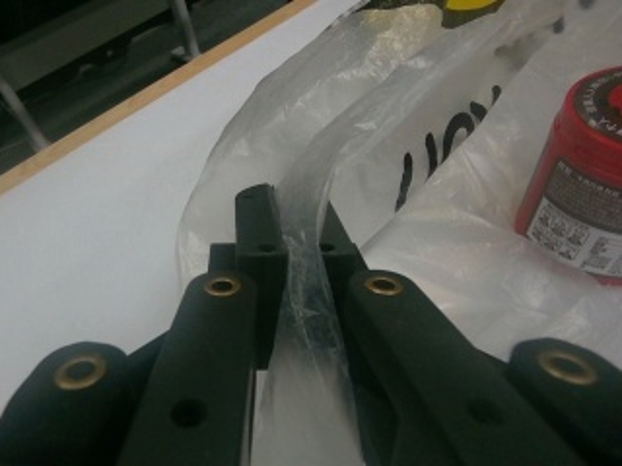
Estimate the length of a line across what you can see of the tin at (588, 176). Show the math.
Actual size ≈ 8.4 cm
Endpoints: (588, 74), (588, 272)
Apparent size = 272 − 74 = 198 px
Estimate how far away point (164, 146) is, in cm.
33.5
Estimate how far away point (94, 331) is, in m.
0.230
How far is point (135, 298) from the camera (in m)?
0.241
